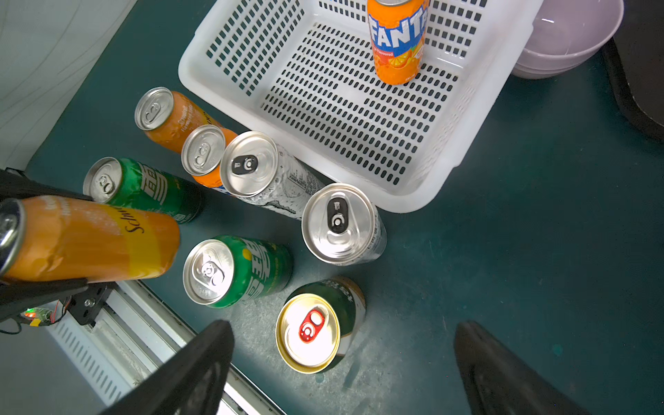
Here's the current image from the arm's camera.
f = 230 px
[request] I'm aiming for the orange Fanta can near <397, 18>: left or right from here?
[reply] right
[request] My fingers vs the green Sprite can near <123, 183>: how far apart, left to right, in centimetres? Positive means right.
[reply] -24.9
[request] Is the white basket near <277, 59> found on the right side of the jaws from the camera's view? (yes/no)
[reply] no
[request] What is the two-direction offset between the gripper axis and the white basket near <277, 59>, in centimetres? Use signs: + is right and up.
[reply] [-10.1, 11.4]
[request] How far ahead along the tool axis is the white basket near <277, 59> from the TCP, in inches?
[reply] 14.5
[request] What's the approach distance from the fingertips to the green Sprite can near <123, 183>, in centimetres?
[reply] 18.3
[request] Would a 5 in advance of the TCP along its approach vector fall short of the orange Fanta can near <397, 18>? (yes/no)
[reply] yes
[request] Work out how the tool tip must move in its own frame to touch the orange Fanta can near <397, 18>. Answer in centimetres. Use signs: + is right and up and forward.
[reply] [5.8, 13.9, 22.8]
